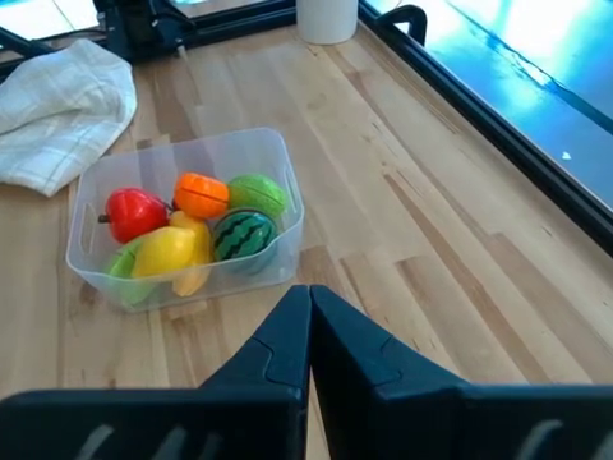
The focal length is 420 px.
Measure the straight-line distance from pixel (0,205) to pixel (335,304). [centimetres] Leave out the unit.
52.8

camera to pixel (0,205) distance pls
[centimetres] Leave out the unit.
46.4

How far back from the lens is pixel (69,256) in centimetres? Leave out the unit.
32.7

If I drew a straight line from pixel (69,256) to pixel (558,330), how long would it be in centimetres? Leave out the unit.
41.0

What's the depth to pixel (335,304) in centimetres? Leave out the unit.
9.2

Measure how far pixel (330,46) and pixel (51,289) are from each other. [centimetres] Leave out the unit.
53.5

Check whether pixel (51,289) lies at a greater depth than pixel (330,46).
no

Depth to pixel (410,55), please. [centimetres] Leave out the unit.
62.2

